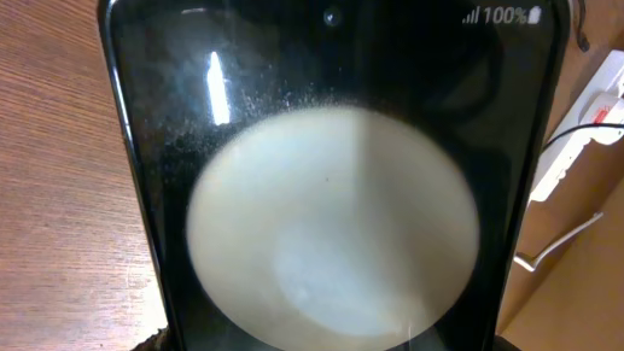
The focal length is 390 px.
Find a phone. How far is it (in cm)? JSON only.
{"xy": [226, 64], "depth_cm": 6.3}
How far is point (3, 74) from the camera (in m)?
0.179
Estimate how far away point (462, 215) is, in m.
0.075
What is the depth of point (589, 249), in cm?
80.4
